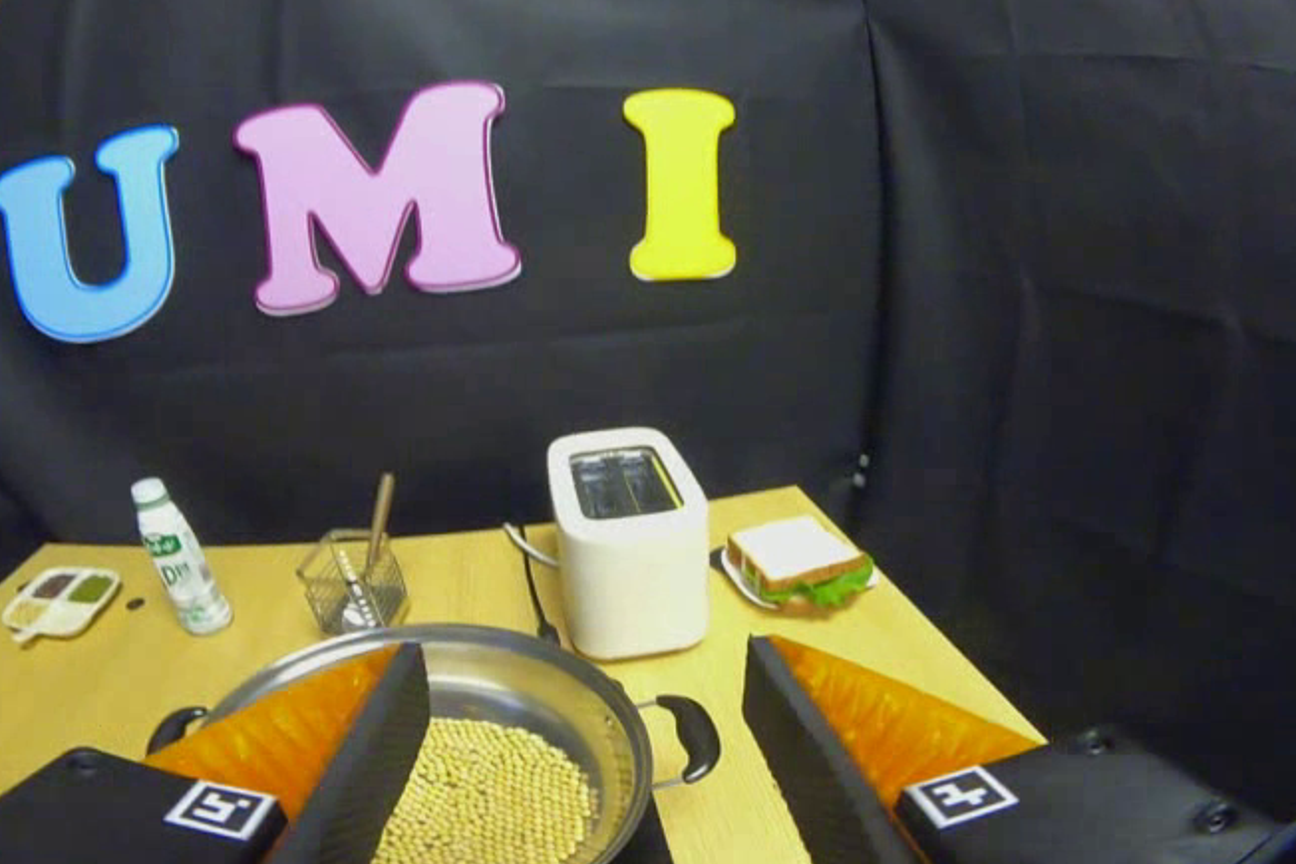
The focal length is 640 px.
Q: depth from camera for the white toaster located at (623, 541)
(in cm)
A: ~48.4 centimetres
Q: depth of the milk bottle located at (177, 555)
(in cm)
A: ~55.4 centimetres
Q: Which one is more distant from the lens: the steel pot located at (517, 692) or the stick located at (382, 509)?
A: The stick
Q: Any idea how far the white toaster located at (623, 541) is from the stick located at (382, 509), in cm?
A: ~28.9 centimetres
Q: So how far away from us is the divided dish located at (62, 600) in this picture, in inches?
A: ~22.8 inches
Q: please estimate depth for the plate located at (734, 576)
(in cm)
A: ~61.4 centimetres
